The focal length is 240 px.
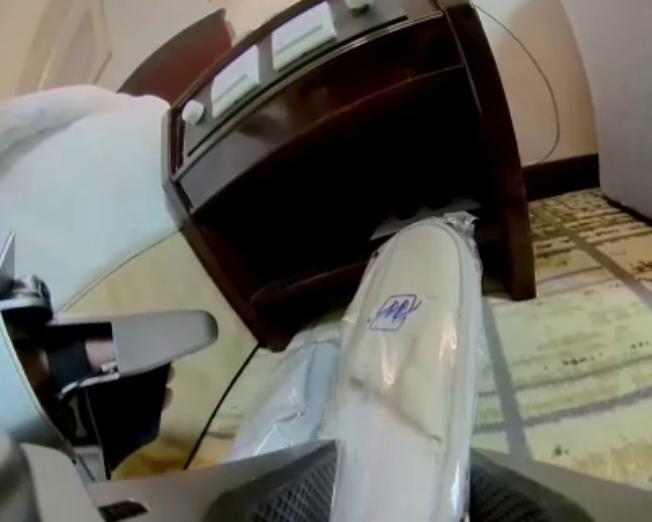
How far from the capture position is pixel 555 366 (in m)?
0.156

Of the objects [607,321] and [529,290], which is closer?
[607,321]

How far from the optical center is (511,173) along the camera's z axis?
22.6cm

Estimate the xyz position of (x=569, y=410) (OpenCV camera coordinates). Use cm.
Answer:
(19.9, 12.0, 11.3)

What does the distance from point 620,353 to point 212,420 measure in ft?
1.966

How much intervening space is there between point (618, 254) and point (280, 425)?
547 mm

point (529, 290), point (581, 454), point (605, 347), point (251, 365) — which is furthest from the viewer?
point (251, 365)

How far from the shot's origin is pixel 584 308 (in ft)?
0.624

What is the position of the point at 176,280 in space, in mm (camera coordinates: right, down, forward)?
(-264, 25, 431)

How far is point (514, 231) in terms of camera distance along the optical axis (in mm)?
246

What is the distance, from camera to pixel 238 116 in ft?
1.100

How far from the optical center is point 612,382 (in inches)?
4.05

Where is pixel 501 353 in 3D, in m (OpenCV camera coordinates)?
(0.191, 0.098, 0.211)

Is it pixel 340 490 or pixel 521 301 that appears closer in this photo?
pixel 340 490

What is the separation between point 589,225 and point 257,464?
2.114ft

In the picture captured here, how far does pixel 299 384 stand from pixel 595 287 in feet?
1.335

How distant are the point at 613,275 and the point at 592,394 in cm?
22.5

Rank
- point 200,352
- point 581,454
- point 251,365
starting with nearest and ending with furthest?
1. point 581,454
2. point 200,352
3. point 251,365

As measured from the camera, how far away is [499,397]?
167 mm

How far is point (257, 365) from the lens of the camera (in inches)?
19.14

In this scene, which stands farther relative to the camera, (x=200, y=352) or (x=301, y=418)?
(x=200, y=352)

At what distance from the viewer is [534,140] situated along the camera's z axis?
1.822ft

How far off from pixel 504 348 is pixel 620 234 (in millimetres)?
380
